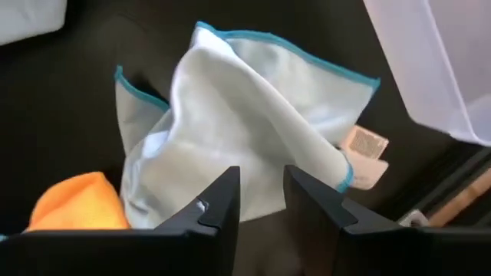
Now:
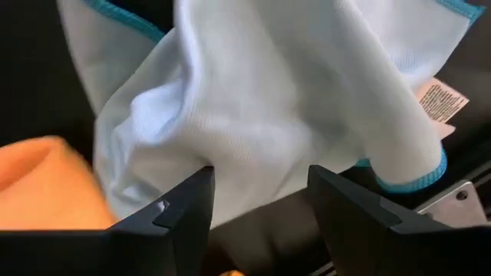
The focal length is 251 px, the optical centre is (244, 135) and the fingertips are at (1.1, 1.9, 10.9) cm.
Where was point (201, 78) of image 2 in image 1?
[180, 122]
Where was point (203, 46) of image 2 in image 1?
[183, 105]
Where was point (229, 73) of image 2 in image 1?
[202, 119]
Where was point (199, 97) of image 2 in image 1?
[178, 132]
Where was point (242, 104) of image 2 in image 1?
[211, 137]
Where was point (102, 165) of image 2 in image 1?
[125, 187]
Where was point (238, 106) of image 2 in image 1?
[208, 138]
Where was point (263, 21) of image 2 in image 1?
[220, 93]
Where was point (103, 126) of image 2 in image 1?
[129, 161]
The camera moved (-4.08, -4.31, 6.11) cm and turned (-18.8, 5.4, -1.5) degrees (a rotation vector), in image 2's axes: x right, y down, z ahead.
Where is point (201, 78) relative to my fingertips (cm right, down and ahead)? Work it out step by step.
Match in image 1: (180, 122)
Lens distortion: small
Without the rotation = (180, 122) rotated by (18.8, -5.4, 1.5) degrees = (149, 31)
Disparity in x = 149 - 201 = -52 px
Pixels from centre = 149 - 244 = -95 px
Depth = (focal length · move right - pixels from centre · move ahead) / disparity = (251 · (-4.08) - (-95) · 6.11) / (-52) = (-1024.08 - (-580.45)) / (-52) = -443.63 / (-52) = 8.5 cm
Right of the camera = (x - centre x) · depth / focal length = (201 - 244) · 8.5 / 251 = -1.5 cm
Down from the camera = (y - centre y) · depth / focal length = (78 - 135) · 8.5 / 251 = -1.9 cm
From the fingertips = (right, down, depth) - fingertips = (-1.5, -1.9, 8.5) - (1.1, 1.9, 10.9) = (-2.6, -3.8, -2.4) cm
Is that point where the fingertips would close? no
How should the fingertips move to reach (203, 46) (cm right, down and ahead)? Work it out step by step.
Match in image 1: (183, 105)
Lens distortion: small
Without the rotation = (183, 105) rotated by (18.8, -5.4, 1.5) degrees = (151, 10)
Disparity in x = 151 - 203 = -52 px
Pixels from centre = 151 - 244 = -93 px
Depth = (focal length · move right - pixels from centre · move ahead) / disparity = (251 · (-4.08) - (-93) · 6.11) / (-52) = (-1024.08 - (-568.23)) / (-52) = -455.85 / (-52) = 8.8 cm
Right of the camera = (x - centre x) · depth / focal length = (203 - 244) · 8.8 / 251 = -1.4 cm
Down from the camera = (y - centre y) · depth / focal length = (46 - 135) · 8.8 / 251 = -3.1 cm
From the fingertips = (right, down, depth) - fingertips = (-1.4, -3.1, 8.8) - (1.1, 1.9, 10.9) = (-2.5, -5.0, -2.1) cm
Is that point where the fingertips would close? no
